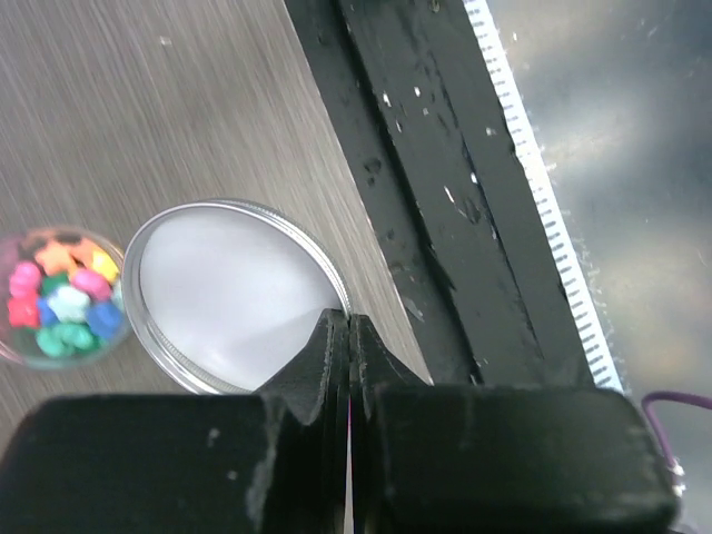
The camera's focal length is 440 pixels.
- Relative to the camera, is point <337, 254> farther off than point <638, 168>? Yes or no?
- No.
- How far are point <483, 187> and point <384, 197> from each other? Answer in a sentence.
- Point <483, 187> and point <384, 197> are 3.4 in apart.
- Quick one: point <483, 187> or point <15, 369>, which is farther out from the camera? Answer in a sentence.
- Of point <15, 369> and point <483, 187>, the one farther from the camera is point <483, 187>.
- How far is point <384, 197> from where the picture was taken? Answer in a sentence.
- Relative to the camera, point <384, 197> sits at a depth of 14.7 in.
